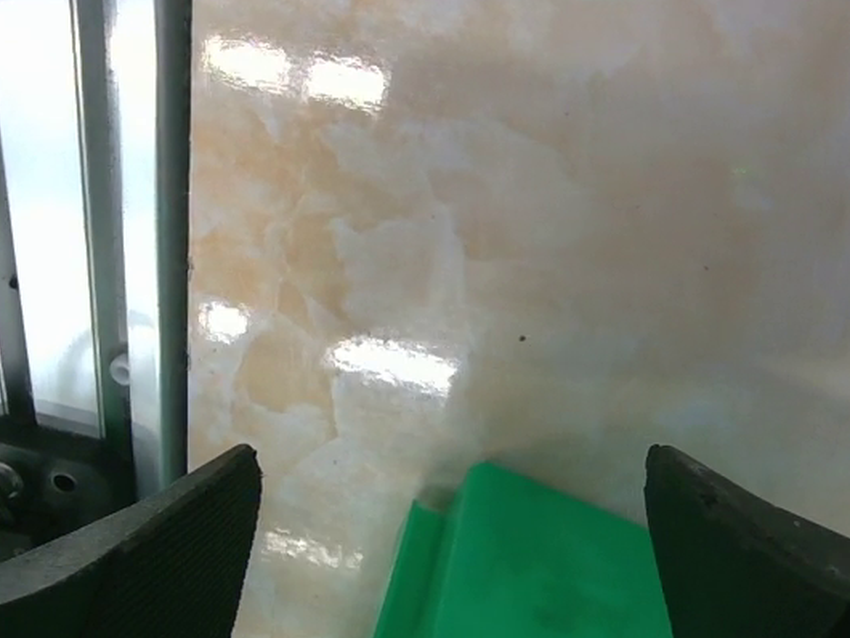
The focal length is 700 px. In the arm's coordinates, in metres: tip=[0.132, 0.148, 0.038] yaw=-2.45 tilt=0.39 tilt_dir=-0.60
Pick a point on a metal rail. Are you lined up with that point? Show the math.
Metal rail: at (138, 230)
Where the gripper would land: (466, 392)
Gap right in the picture: about -0.081 m
Gap up in the picture: about 0.039 m
Picture right, in the arm's axes = (cos(yaw), sin(yaw)) = (cos(-2.45), sin(-2.45)) = (-0.770, -0.638)
Picture up, in the arm's axes = (-sin(yaw), cos(yaw)) = (0.638, -0.770)
Move = gap right * picture right + gap up * picture up = -0.081 * (-0.770, -0.638) + 0.039 * (0.638, -0.770) = (0.087, 0.022) m
Goal = tip + move = (0.132, 0.148) + (0.087, 0.022) = (0.219, 0.170) m
Length of the move = sqrt(0.087^2 + 0.022^2) = 0.090 m
Lined up (within 0.02 m)? 0.090 >= 0.02, so no
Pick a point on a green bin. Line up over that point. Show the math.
Green bin: at (547, 598)
Where the gripper would land: (466, 392)
Gap right in the picture: about 0.022 m
Gap up in the picture: about -0.026 m
Picture right, in the arm's axes = (cos(yaw), sin(yaw)) = (cos(-2.45), sin(-2.45)) = (-0.770, -0.638)
Picture up, in the arm's axes = (-sin(yaw), cos(yaw)) = (0.638, -0.770)
Move = gap right * picture right + gap up * picture up = 0.022 * (-0.770, -0.638) + (-0.026) * (0.638, -0.770) = (-0.034, 0.006) m
Goal = tip + move = (0.132, 0.148) + (-0.034, 0.006) = (0.098, 0.154) m
Length of the move = sqrt((-0.034)^2 + 0.006^2) = 0.035 m
Lined up before the move (within 0.02 m)? 0.035 >= 0.02, so no
